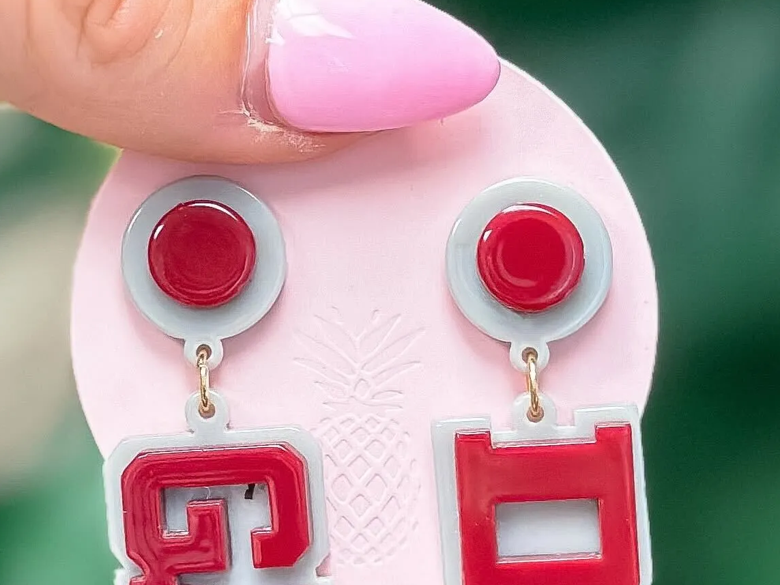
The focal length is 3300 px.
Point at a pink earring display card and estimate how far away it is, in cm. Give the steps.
Location: (373, 319)
Opposite edges: (91, 418), (641, 225)
Span in pixels = sqrt((641 - 91)**2 + (418 - 225)**2) = 583 px
Physical span ~ 5.0 cm
Distance = focal length * physical span / span in pixels = 3300 * 5.0 / 583 = 28.3 cm
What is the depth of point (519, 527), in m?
0.28
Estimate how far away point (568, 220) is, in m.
0.28
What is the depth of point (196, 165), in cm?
28.4
